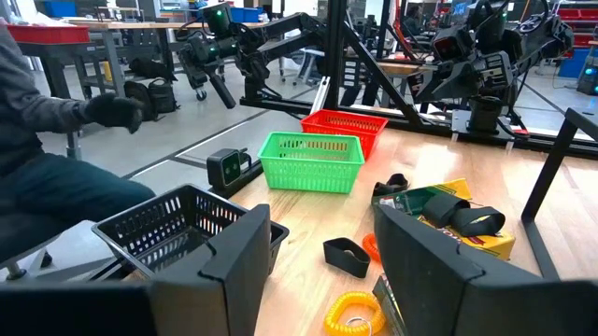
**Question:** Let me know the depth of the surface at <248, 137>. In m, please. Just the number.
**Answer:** 3.038

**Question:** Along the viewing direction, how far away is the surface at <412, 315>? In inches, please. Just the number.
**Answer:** 3.2

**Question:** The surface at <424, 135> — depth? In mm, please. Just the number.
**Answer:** 711

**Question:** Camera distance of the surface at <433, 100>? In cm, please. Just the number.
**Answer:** 57.5

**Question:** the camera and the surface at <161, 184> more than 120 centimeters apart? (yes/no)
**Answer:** yes

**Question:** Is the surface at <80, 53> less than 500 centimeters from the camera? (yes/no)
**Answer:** yes

